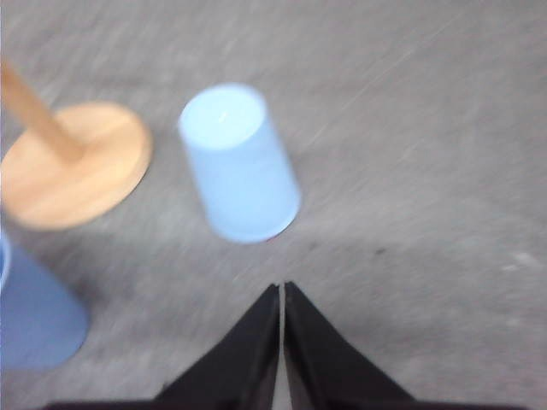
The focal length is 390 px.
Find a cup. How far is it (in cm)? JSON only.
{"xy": [244, 175], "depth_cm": 26.3}
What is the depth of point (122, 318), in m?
0.299
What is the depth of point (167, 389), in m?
0.071
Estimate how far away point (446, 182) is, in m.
0.333
